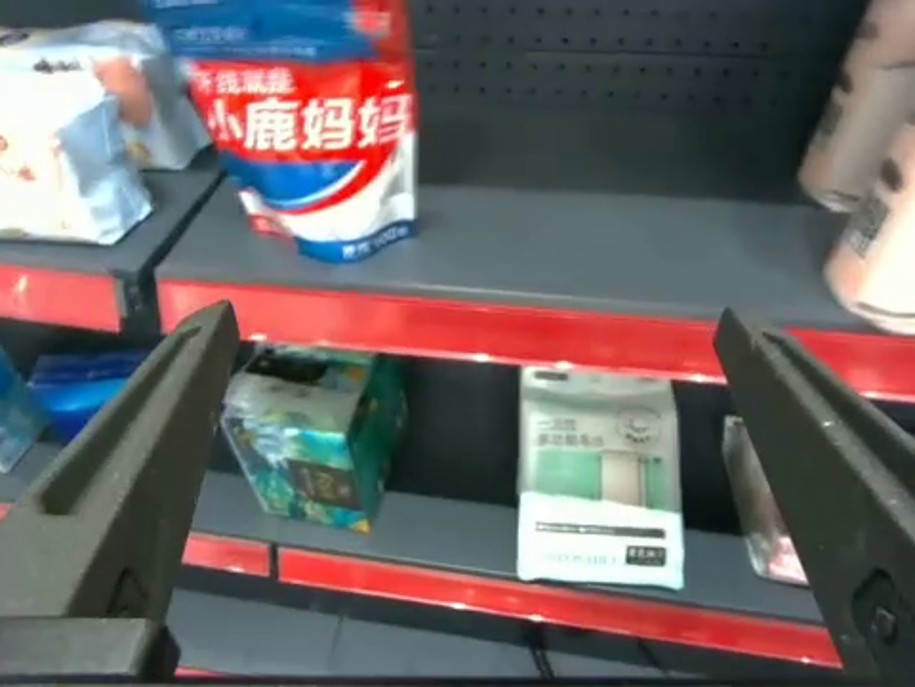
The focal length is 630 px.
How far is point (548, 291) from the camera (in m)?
0.399
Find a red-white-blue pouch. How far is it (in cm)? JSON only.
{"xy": [302, 63], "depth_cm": 36.0}
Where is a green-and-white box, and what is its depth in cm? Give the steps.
Pixel: (601, 527)
Opposite edges: (521, 477), (677, 480)
Size in the image = √((677 − 521)² + (480 − 477)²) = 156 px
Real size ≈ 16.2 cm
Depth = focal length × real size ÷ size in the image = 630 × 16.2 ÷ 156 = 65.4 cm
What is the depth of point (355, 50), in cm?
34.9
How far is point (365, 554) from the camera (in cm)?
67.8
